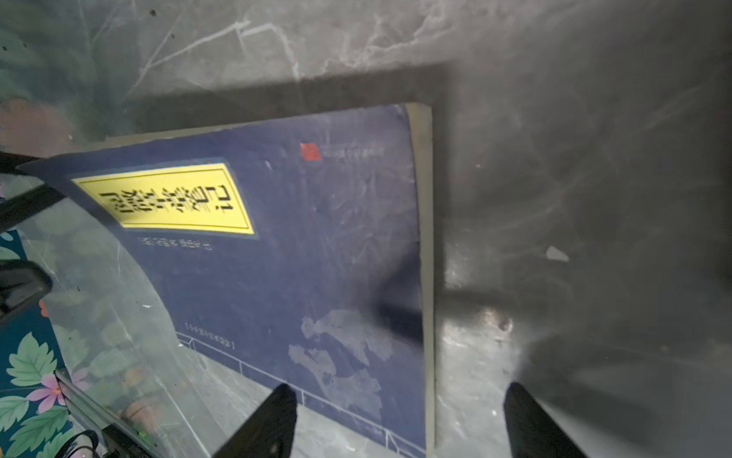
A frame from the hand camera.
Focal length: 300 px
**Question:** distance from camera to pixel (610, 234)? [metres] Digits only.
**Answer:** 0.073

**Question:** What's the distance from my viewpoint to pixel (416, 246)? [metres] Digits only.
**Answer:** 0.095

**Question:** Kindly provide the distance between pixel (114, 430) and pixel (416, 246). [metres] Digits only.
**Answer:** 0.506

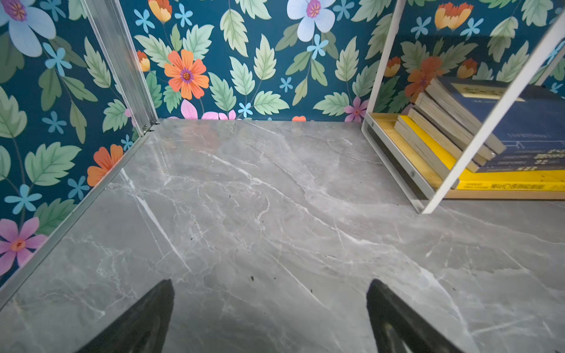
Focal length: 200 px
**Question:** distance from camera to pixel (104, 308)? [metres] Digits only.
**Answer:** 0.165

**Question:** What's the distance from my viewpoint to pixel (476, 38)? [metres] Digits only.
**Answer:** 0.374

**Question:** Kindly provide the distance between pixel (400, 137) and pixel (414, 305). [metres] Digits only.
**Answer:** 0.221

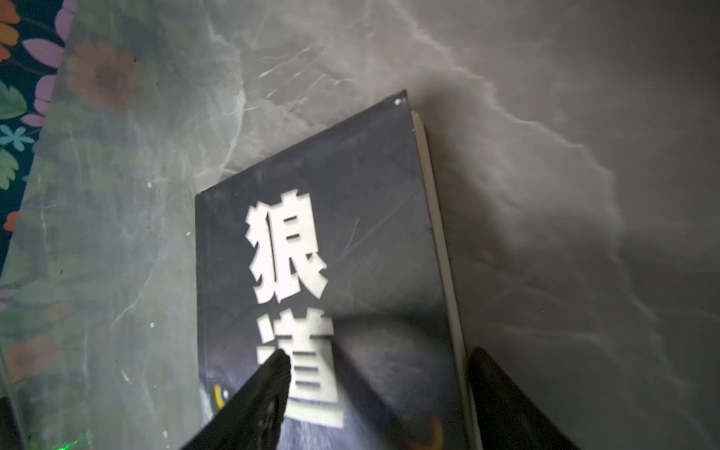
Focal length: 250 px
**Question:** distance from camera to pixel (675, 53)? [metres] Digits only.
**Answer:** 0.080

**Question:** What's the distance from my viewpoint to pixel (271, 287)? [metres] Digits only.
**Answer:** 0.118

**Question:** Kindly provide the distance between pixel (98, 23) and pixel (156, 378). [metres] Digits only.
**Answer:** 0.349

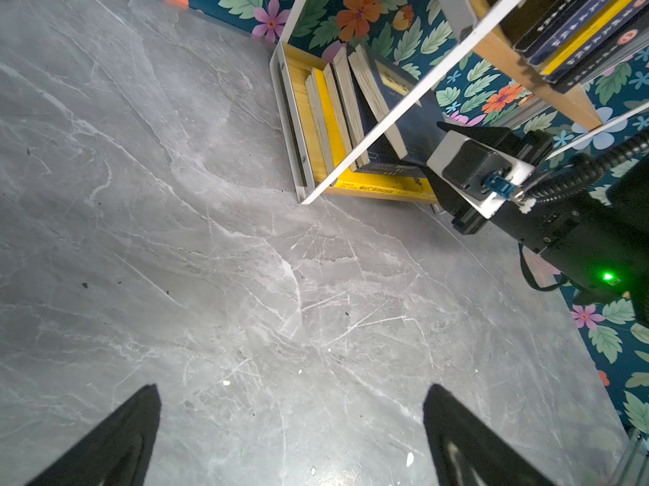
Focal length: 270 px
**Question:** distance from camera to pixel (589, 363)? [metres] Digits only.
**Answer:** 0.645

**Question:** What's the distance from my viewpoint to pixel (508, 122)? [metres] Digits only.
**Answer:** 0.824

**Question:** Kindly provide the distance between pixel (589, 363) and pixel (191, 280). [metres] Digits only.
**Answer:** 0.821

